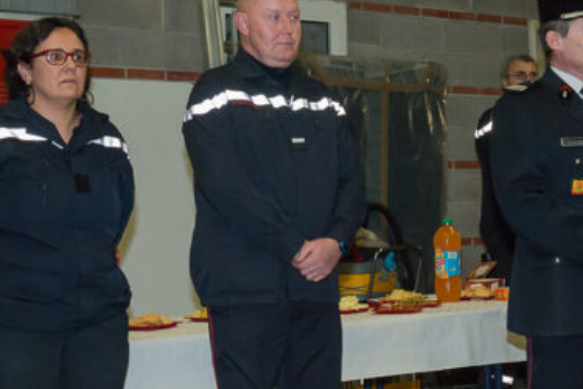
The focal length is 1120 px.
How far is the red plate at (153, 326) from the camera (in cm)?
360.0
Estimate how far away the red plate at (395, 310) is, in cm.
405.1
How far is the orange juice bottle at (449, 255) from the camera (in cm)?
449.6
